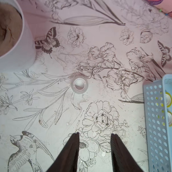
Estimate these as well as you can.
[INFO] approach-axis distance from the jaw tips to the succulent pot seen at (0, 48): 11.1 cm
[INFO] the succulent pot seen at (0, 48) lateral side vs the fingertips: Left
